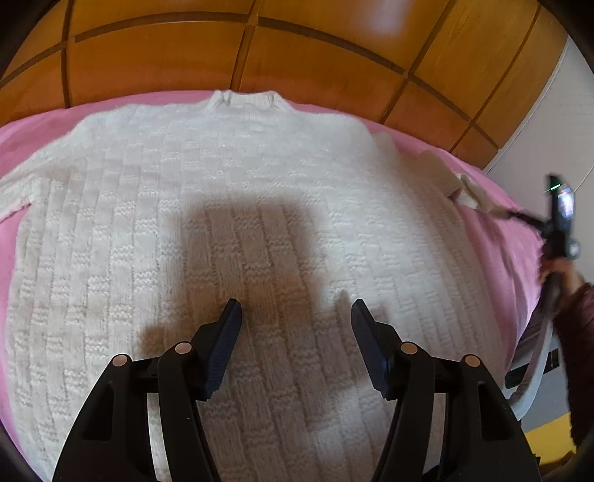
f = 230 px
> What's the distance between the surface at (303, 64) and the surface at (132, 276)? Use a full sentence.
The surface at (132, 276) lies at a distance from the surface at (303, 64) of about 44.3 centimeters.
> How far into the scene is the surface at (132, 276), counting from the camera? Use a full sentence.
The surface at (132, 276) appears at a camera distance of 11.9 centimeters.
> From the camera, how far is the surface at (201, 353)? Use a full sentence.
The surface at (201, 353) is at a depth of 7.3 centimeters.
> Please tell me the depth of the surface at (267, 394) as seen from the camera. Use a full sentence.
The camera is separated from the surface at (267, 394) by 11.2 centimeters.
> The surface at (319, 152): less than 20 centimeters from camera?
Nope
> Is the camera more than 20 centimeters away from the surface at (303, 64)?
Yep
